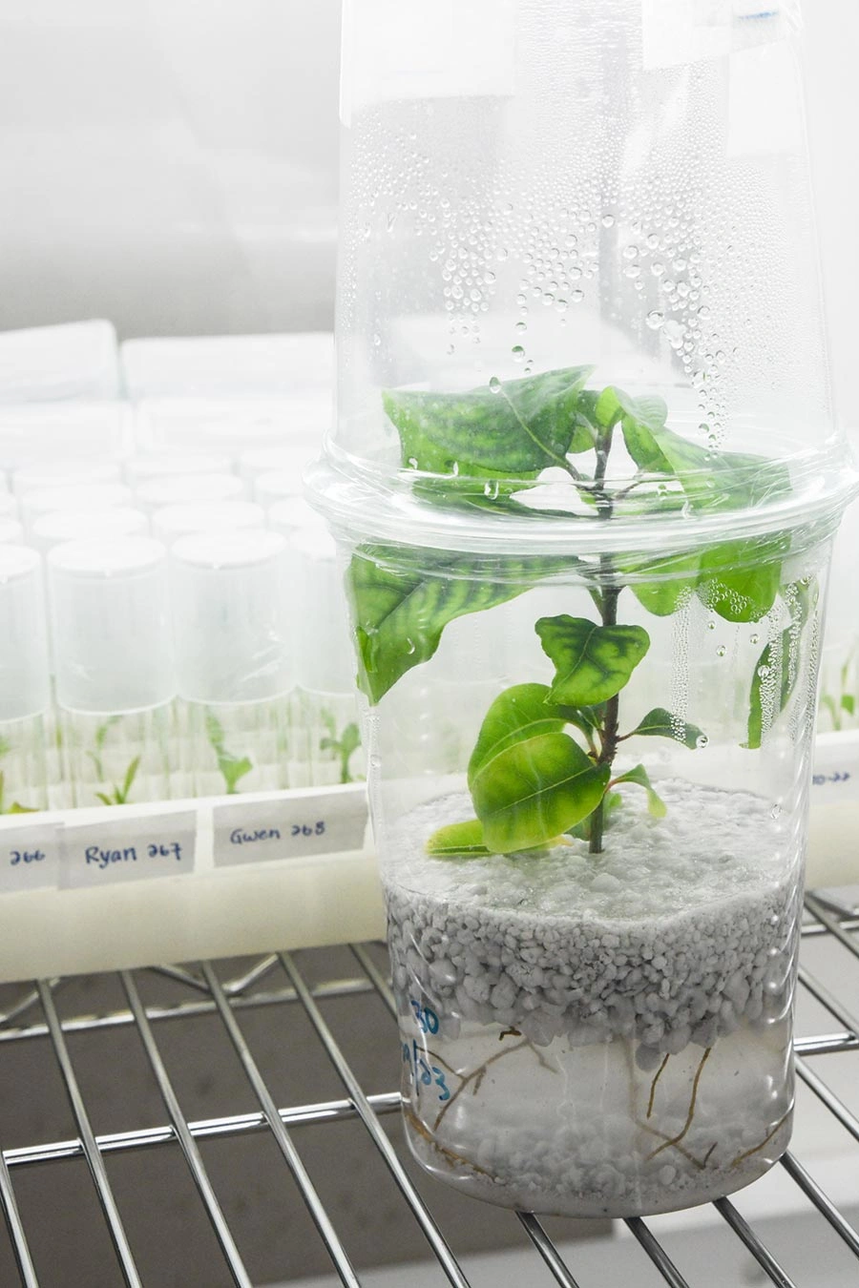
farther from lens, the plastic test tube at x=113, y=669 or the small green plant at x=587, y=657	The plastic test tube.
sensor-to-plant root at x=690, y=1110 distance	419 mm.
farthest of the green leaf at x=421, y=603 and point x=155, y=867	Point x=155, y=867.
